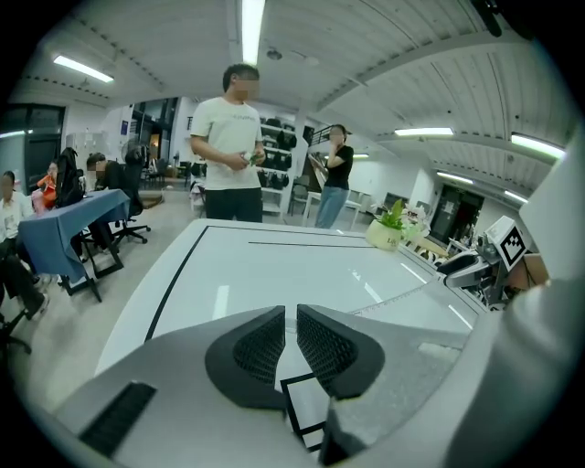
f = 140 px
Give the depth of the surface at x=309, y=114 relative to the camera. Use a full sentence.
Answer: Along the camera's viewing axis, the surface at x=309, y=114 is 279.8 centimetres out.
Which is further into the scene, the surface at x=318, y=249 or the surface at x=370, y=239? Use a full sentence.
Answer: Of the surface at x=318, y=249 and the surface at x=370, y=239, the one with the larger depth is the surface at x=370, y=239.
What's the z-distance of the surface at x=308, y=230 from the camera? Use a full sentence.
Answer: Along the camera's viewing axis, the surface at x=308, y=230 is 44.3 centimetres out.
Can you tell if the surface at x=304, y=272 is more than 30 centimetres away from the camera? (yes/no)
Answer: No
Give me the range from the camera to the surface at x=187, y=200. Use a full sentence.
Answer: The camera is separated from the surface at x=187, y=200 by 302.3 centimetres.
